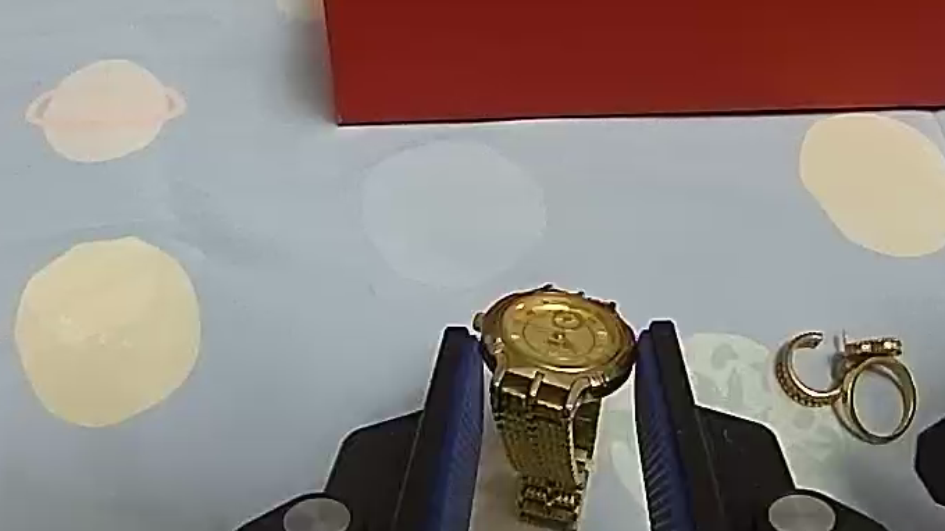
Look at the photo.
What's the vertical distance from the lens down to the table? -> 7 inches
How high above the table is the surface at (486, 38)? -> 1 inch
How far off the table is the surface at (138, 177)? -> 0 inches
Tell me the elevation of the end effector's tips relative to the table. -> 2 inches
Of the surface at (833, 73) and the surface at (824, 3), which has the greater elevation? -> the surface at (824, 3)
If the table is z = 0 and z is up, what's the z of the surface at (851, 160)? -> 0 inches
